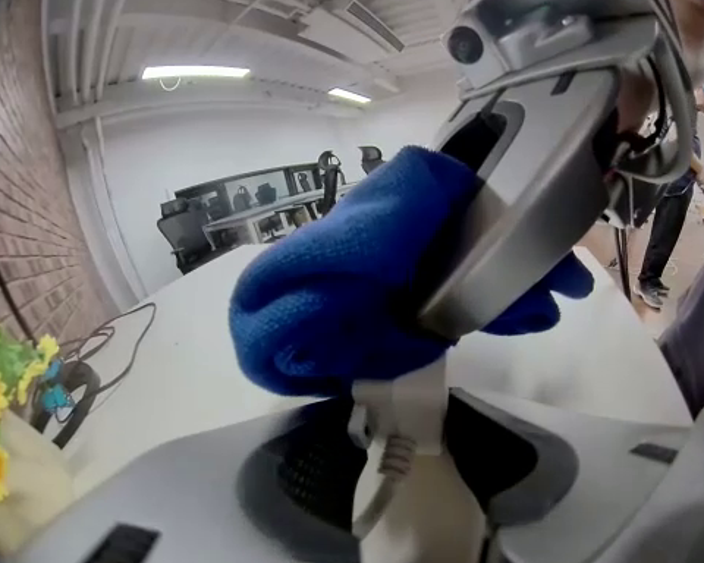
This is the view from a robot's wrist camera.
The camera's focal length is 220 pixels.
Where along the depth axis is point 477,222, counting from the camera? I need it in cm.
approx. 6.1 cm
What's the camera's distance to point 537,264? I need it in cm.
approx. 5.4 cm
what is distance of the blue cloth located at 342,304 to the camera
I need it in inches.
approx. 2.8 in
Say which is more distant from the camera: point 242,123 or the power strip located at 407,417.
point 242,123
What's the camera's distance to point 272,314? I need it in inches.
approx. 2.7 in
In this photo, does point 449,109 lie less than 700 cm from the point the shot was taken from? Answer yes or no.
yes
